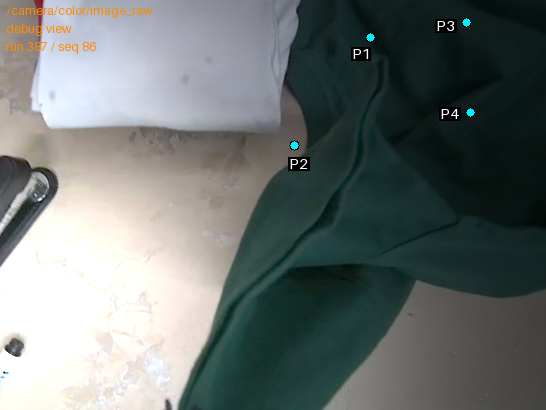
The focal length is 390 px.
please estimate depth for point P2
40.2 centimeters
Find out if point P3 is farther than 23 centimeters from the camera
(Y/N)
Y
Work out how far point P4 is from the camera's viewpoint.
37.8 centimeters
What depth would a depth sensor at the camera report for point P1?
42.3 centimeters
